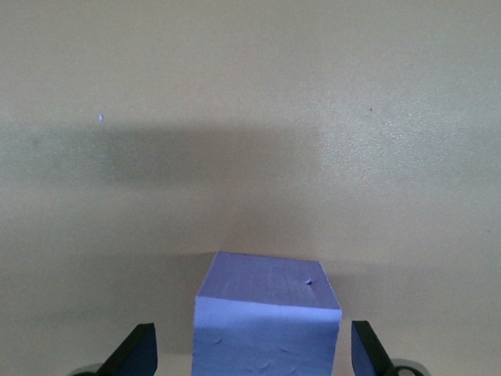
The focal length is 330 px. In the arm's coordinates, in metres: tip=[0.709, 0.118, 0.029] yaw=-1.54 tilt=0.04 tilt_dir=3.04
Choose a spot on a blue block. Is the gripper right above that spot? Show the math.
Blue block: at (267, 313)
Going straight down, the gripper lands at: (254, 327)
Error right in the picture ~ 0.008 m
Error up in the picture ~ 0.019 m
Picture right, in the arm's axes = (cos(yaw), sin(yaw)) = (cos(-1.54), sin(-1.54)) = (0.031, -1.000)
Picture up, in the arm's axes = (-sin(yaw), cos(yaw)) = (1.000, 0.031)
Move = error right * picture right + error up * picture up = 0.008 * (0.031, -1.000) + 0.019 * (1.000, 0.031) = (0.019, -0.007) m
New position = tip + move = (0.709, 0.118) + (0.019, -0.007) = (0.728, 0.111) m
Length of the move = sqrt(0.019**2 + (-0.007)**2) = 0.02025 m
Lined up (within 0.02 m)? 0.02025 >= 0.02, so no
